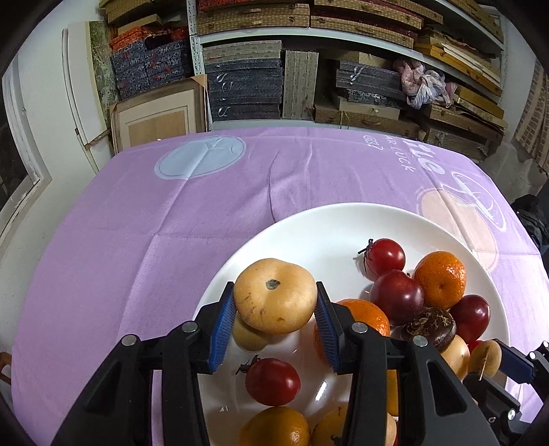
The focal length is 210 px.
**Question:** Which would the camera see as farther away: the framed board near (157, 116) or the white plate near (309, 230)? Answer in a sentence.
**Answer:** Comparing how far the framed board near (157, 116) and the white plate near (309, 230) are from the camera, the farther is the framed board.

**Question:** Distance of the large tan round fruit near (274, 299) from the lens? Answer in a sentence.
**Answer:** From the look of it, the large tan round fruit near (274, 299) is 9.8 centimetres from the camera.

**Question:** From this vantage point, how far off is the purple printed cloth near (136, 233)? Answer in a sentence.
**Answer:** Looking through the camera, the purple printed cloth near (136, 233) is about 21.3 centimetres away.

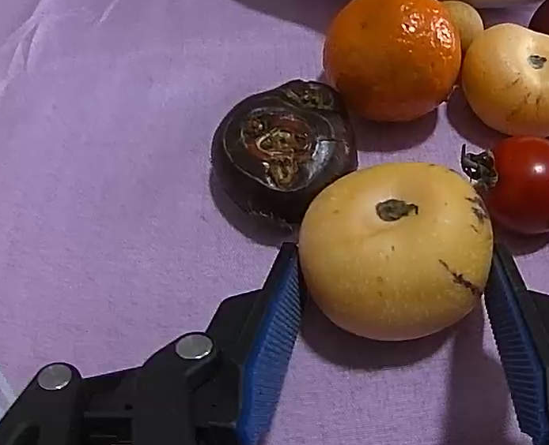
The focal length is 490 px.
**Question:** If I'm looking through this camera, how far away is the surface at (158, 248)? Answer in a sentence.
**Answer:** From where the picture was taken, the surface at (158, 248) is about 14.6 centimetres away.

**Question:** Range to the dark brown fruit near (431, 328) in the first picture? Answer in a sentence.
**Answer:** From the lens, the dark brown fruit near (431, 328) in the first picture is about 9.5 centimetres away.

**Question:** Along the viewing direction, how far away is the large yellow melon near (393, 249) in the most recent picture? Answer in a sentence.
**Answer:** In camera coordinates, the large yellow melon near (393, 249) in the most recent picture has a depth of 10.1 centimetres.

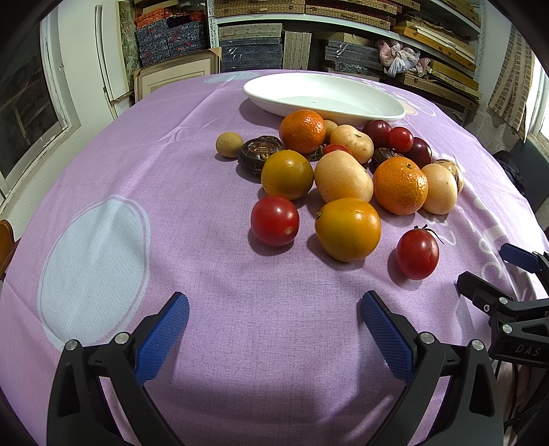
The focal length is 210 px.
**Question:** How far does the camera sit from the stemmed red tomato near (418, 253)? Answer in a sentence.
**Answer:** The stemmed red tomato near (418, 253) is at a depth of 10.4 centimetres.

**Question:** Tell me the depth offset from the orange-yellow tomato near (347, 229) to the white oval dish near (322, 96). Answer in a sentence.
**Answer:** The white oval dish near (322, 96) sits deeper in the scene than the orange-yellow tomato near (347, 229), by 21.1 centimetres.

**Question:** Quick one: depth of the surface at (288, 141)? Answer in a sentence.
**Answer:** From where the picture was taken, the surface at (288, 141) is about 18.3 centimetres away.

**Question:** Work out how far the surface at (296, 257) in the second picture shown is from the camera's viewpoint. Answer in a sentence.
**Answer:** From the lens, the surface at (296, 257) in the second picture shown is about 11.8 centimetres away.

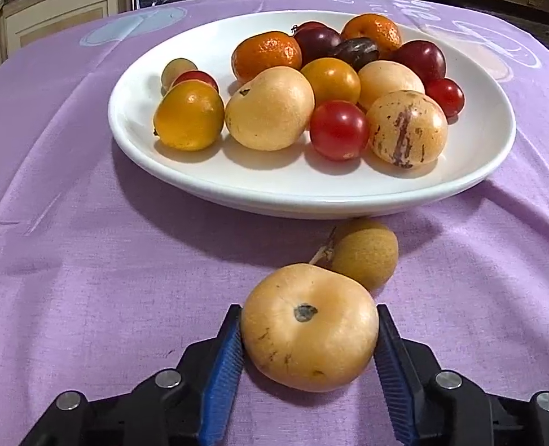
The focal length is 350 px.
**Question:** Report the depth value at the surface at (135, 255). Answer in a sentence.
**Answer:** The surface at (135, 255) lies at roughly 15.4 centimetres from the camera.

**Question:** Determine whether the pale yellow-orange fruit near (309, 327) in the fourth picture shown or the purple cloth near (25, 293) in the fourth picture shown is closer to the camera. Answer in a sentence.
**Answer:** Depth-wise, of the pale yellow-orange fruit near (309, 327) in the fourth picture shown and the purple cloth near (25, 293) in the fourth picture shown, the nearer is the pale yellow-orange fruit.

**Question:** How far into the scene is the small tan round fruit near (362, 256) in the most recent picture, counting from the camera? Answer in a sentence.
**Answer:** From the lens, the small tan round fruit near (362, 256) in the most recent picture is about 12.4 centimetres away.

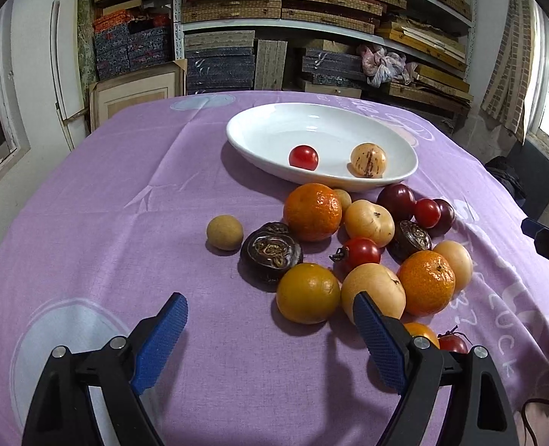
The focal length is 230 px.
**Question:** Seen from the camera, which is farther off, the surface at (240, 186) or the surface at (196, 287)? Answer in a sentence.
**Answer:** When the surface at (240, 186) and the surface at (196, 287) are compared by camera distance, the farther is the surface at (240, 186).

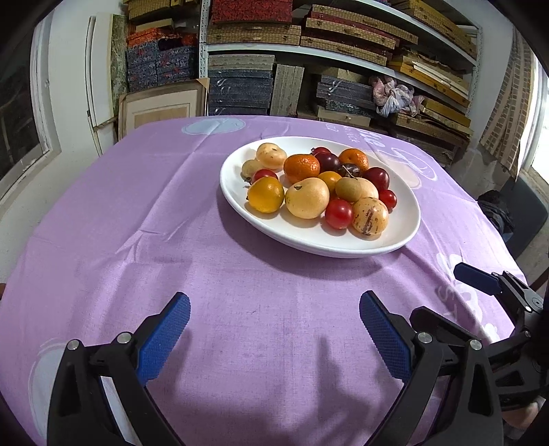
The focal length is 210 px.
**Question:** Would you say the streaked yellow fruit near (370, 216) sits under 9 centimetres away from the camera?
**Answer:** Nope.

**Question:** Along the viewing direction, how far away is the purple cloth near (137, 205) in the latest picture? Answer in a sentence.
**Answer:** Looking through the camera, the purple cloth near (137, 205) in the latest picture is about 23.6 centimetres away.

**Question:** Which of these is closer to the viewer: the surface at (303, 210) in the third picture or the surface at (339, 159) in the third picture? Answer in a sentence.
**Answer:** Comparing how far the surface at (303, 210) in the third picture and the surface at (339, 159) in the third picture are from the camera, the nearer is the surface at (339, 159) in the third picture.

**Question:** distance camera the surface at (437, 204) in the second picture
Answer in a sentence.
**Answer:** The camera sees the surface at (437, 204) in the second picture at a depth of 10.4 centimetres.

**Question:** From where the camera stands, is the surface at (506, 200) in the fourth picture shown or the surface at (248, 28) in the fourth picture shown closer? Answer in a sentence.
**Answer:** Between the surface at (248, 28) in the fourth picture shown and the surface at (506, 200) in the fourth picture shown, the nearer to the camera turns out to be the surface at (506, 200) in the fourth picture shown.

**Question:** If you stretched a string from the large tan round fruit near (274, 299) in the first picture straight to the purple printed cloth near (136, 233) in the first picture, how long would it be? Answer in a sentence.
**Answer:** Between the large tan round fruit near (274, 299) in the first picture and the purple printed cloth near (136, 233) in the first picture, the distance is 20.2 centimetres.

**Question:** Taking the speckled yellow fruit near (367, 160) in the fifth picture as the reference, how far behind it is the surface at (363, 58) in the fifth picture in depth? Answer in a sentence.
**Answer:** The front-to-back separation from the speckled yellow fruit near (367, 160) in the fifth picture back to the surface at (363, 58) in the fifth picture is 80.7 centimetres.

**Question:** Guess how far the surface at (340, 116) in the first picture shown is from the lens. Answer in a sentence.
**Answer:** The surface at (340, 116) in the first picture shown is at a depth of 93.5 centimetres.

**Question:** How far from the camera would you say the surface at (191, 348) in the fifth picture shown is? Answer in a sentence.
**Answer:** The image puts the surface at (191, 348) in the fifth picture shown at a depth of 12.3 centimetres.

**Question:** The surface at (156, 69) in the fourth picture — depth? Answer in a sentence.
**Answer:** From the look of it, the surface at (156, 69) in the fourth picture is 22.6 centimetres from the camera.

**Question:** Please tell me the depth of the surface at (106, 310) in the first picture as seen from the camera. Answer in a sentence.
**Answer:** The image puts the surface at (106, 310) in the first picture at a depth of 14.8 centimetres.

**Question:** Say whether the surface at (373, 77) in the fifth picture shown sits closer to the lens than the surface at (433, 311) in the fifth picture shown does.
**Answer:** Nope.

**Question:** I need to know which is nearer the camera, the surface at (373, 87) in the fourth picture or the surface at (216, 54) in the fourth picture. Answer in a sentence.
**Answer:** Between the surface at (373, 87) in the fourth picture and the surface at (216, 54) in the fourth picture, the one closer to the camera is the surface at (373, 87) in the fourth picture.

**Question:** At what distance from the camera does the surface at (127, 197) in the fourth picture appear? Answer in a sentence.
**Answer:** Seen from the camera, the surface at (127, 197) in the fourth picture lies at a depth of 18.0 centimetres.

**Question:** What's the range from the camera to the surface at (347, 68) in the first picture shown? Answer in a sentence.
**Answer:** The camera is separated from the surface at (347, 68) in the first picture shown by 75.3 centimetres.

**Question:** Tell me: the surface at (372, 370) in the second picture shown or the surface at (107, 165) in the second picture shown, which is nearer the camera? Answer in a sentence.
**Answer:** In the depth comparison of the surface at (372, 370) in the second picture shown and the surface at (107, 165) in the second picture shown, the closer one is the surface at (372, 370) in the second picture shown.

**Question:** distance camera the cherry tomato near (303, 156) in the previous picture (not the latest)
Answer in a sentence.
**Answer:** The distance from the camera to the cherry tomato near (303, 156) in the previous picture (not the latest) is 23.3 centimetres.

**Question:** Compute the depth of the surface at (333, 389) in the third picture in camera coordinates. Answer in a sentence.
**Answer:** In camera coordinates, the surface at (333, 389) in the third picture has a depth of 8.3 centimetres.

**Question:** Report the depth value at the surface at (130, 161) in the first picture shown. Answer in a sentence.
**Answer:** The distance from the camera to the surface at (130, 161) in the first picture shown is 35.1 centimetres.

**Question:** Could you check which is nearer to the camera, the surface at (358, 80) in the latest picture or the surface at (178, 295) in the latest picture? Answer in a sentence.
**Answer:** Out of the surface at (358, 80) in the latest picture and the surface at (178, 295) in the latest picture, closest to the camera is the surface at (178, 295) in the latest picture.

